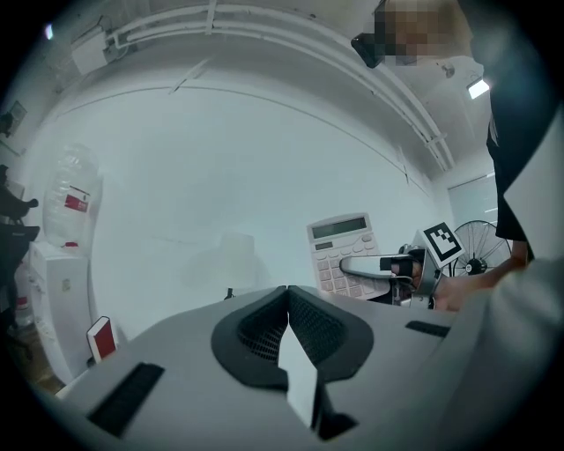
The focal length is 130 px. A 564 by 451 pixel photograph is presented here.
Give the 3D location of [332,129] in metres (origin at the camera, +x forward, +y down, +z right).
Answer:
(0.964, -0.814, 0.421)

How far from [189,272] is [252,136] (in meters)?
0.801

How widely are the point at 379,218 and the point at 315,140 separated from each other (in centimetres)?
76.3

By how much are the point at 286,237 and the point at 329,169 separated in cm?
55.4

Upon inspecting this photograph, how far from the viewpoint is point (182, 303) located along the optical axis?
0.445m

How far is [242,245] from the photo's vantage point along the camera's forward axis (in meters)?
0.429

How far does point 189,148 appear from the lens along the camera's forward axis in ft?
1.887

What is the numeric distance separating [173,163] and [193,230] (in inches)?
15.00

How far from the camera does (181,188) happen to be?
0.535m

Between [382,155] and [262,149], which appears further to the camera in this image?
[382,155]

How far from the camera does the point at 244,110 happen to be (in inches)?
28.59

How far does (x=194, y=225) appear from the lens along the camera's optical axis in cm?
52.9

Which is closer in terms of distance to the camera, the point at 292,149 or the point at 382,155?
the point at 292,149

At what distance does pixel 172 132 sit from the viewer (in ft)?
1.805

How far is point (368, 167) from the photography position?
100.3cm

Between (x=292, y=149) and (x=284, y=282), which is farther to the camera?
(x=292, y=149)

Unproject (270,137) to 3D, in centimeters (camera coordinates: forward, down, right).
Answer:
(74.2, -53.4, -8.4)
